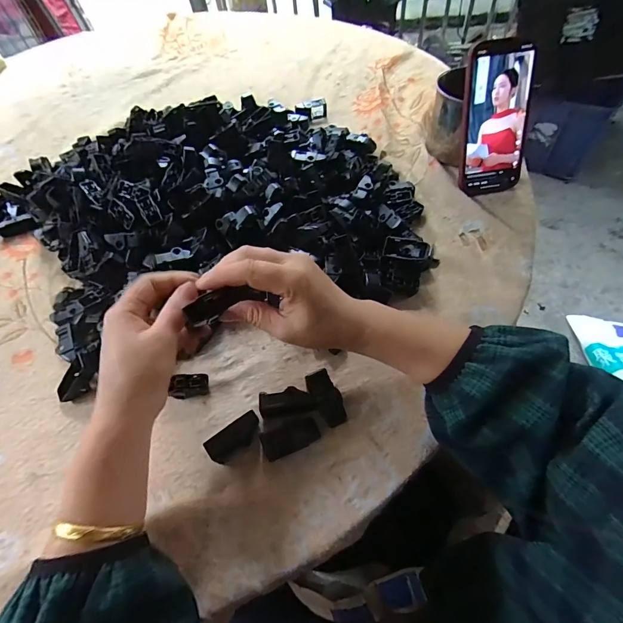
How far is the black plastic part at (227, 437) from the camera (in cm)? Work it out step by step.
Opposite edges: (208, 456), (259, 419)
Physical size across the view: about 5.4 cm
Size in the image = sqrt((259 - 208)^2 + (456 - 419)^2) = 63 px
Focal length: about 370 px
Depth = focal length * physical size / size in the image = 370 * 5.4 / 63 = 31.7 cm
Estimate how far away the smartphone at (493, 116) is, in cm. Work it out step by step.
Opposite edges: (504, 37), (485, 194)
Physical size across the view: about 18.4 cm
Size in the image = sqrt((504 - 485)^2 + (194 - 37)^2) = 158 px
Depth = focal length * physical size / size in the image = 370 * 18.4 / 158 = 43.1 cm
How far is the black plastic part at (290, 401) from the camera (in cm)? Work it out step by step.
Opposite edges: (258, 406), (312, 397)
Physical size across the view: about 4.9 cm
Size in the image = sqrt((312 - 258)^2 + (406 - 397)^2) = 55 px
Depth = focal length * physical size / size in the image = 370 * 4.9 / 55 = 33.0 cm
